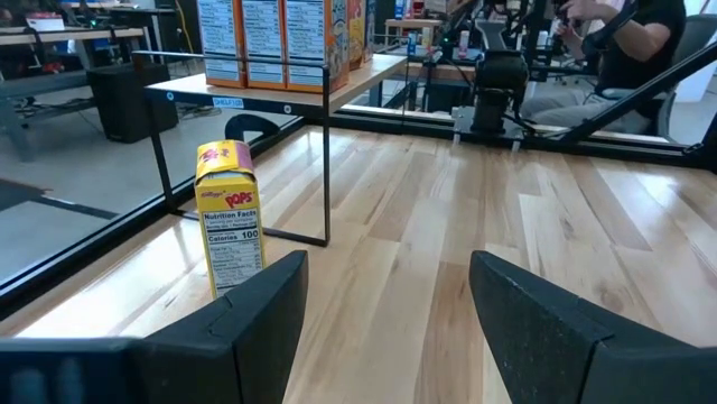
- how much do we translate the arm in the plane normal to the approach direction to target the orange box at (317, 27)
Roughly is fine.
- That's 5 cm to the left and 9 cm up.
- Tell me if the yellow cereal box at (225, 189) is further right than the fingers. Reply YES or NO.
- NO
